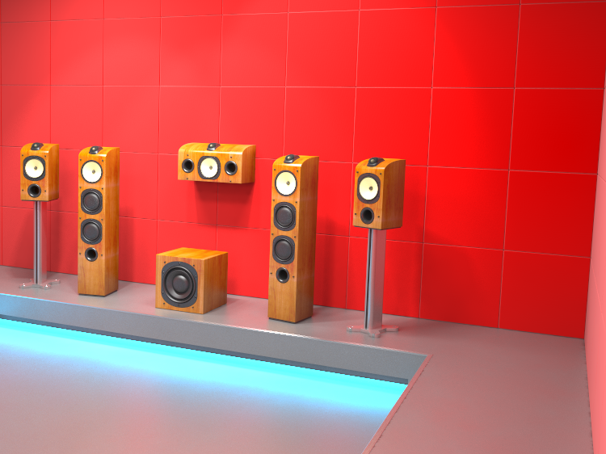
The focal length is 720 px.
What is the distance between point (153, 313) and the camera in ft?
15.0

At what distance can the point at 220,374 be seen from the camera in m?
4.24

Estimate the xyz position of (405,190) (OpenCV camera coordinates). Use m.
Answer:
(0.67, -0.24, 4.70)

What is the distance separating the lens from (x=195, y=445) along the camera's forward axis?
327 centimetres

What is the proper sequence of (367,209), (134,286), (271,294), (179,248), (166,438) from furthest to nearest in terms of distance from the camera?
(134,286) → (179,248) → (271,294) → (367,209) → (166,438)

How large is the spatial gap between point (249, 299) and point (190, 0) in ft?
7.17

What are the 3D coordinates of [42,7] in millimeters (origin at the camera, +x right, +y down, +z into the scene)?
(-2051, -1727, 5524)

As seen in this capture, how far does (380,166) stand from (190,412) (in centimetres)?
174

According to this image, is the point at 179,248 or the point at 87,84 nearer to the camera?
the point at 179,248

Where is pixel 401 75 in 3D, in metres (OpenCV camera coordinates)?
(0.64, -0.98, 4.63)

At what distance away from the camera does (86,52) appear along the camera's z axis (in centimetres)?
543

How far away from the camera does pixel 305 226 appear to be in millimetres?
4477

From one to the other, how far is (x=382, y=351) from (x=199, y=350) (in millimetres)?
1289

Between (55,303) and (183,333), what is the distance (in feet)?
3.24

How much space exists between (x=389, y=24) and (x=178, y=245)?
2184 mm

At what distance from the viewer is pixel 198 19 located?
16.7 ft

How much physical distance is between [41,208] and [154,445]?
8.27 ft

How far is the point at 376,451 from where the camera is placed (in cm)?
272

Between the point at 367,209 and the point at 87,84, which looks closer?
the point at 367,209

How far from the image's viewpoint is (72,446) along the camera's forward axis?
319 centimetres

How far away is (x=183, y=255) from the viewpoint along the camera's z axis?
15.4ft

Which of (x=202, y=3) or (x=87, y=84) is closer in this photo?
(x=202, y=3)

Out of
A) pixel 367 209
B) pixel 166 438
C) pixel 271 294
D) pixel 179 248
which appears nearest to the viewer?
pixel 166 438
